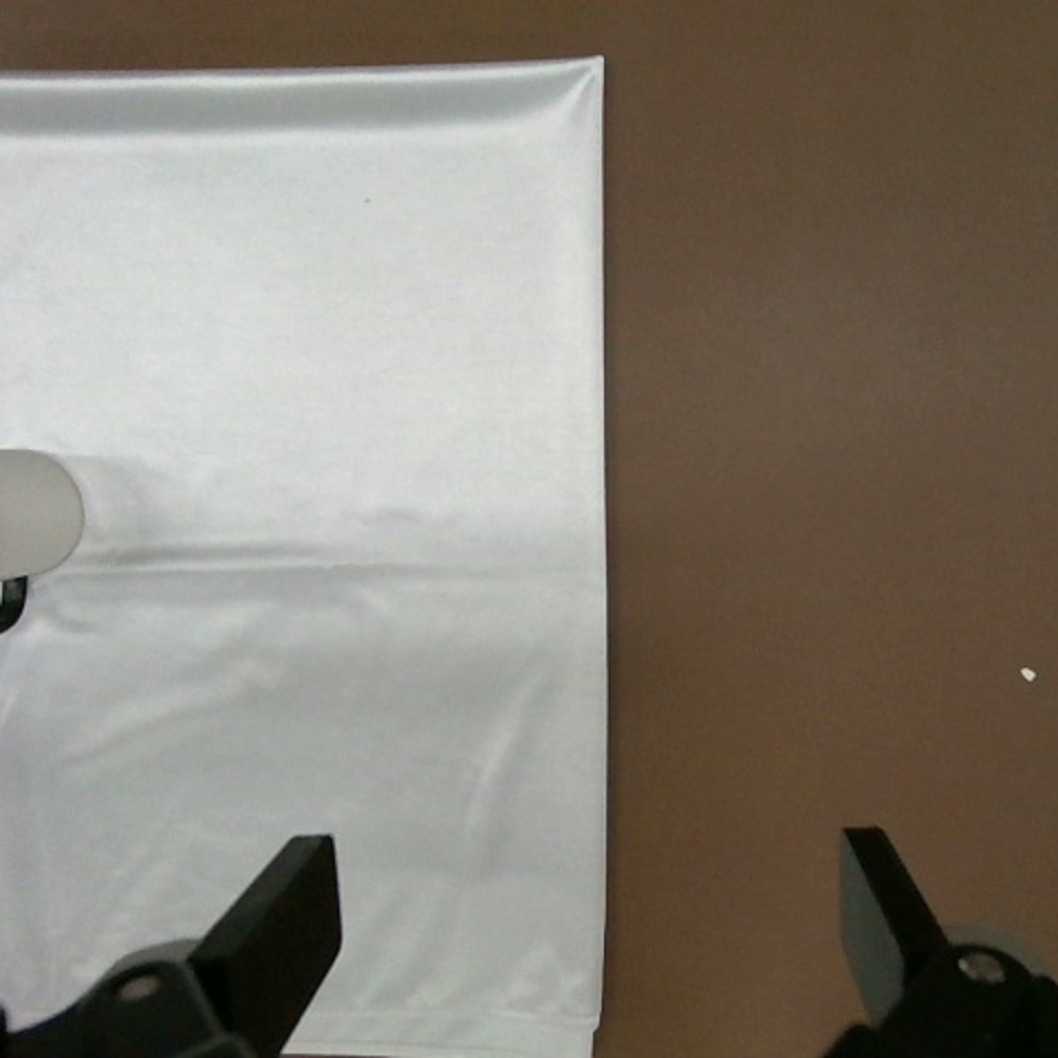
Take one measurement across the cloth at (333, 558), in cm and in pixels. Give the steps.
Real size ~ 37.9 cm
Edge pixels: (71, 558), (602, 558)
Size in pixels = 602 - 71 = 531 px
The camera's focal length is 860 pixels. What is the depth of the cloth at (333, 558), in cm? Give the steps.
Depth = focal length * real size / size in pixels = 860 * 37.9 / 531 = 61.4 cm
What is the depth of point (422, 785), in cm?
61.4
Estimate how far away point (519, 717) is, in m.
0.605
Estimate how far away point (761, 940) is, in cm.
62.1
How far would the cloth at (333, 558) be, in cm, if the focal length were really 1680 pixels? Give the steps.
Depth = focal length * real size / size in pixels = 1680 * 37.9 / 531 = 119.9 cm
